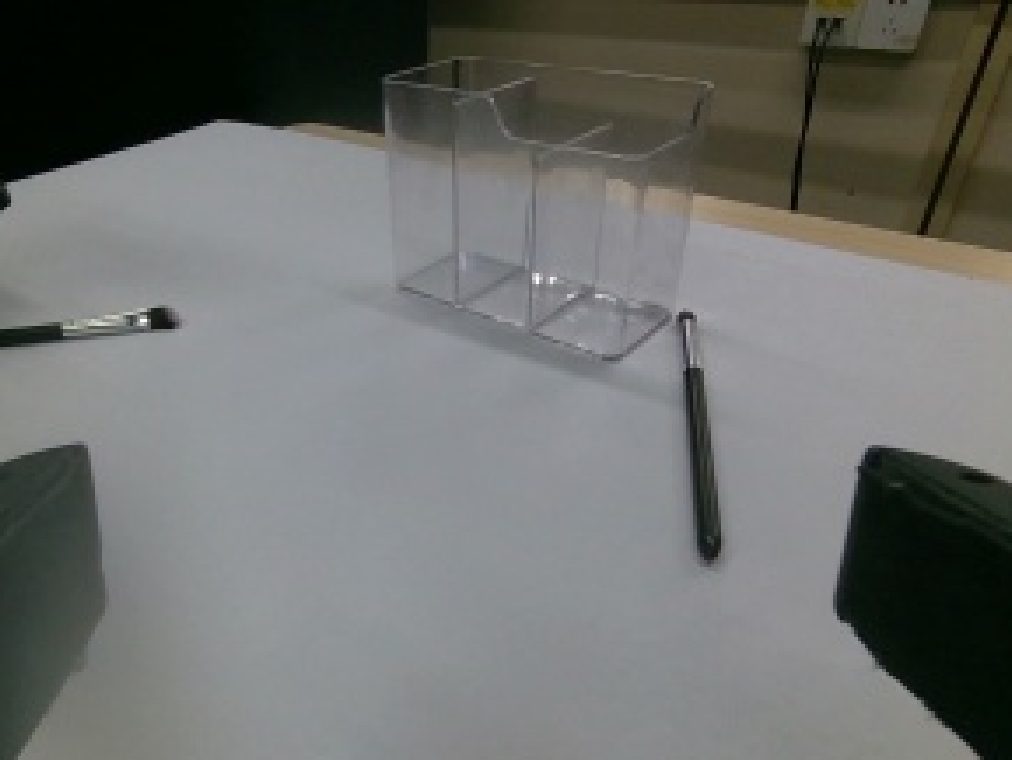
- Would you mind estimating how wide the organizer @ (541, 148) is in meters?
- I'd put it at 0.13 m.
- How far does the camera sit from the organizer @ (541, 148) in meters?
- Estimated at 0.29 m.
